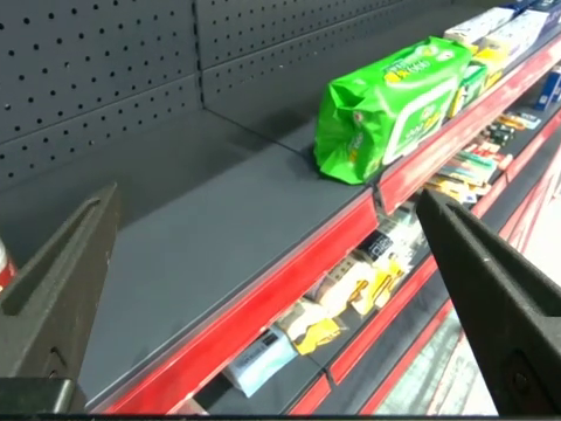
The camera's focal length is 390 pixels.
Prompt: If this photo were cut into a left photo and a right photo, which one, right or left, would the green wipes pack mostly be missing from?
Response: left

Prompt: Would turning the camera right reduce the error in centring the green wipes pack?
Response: yes

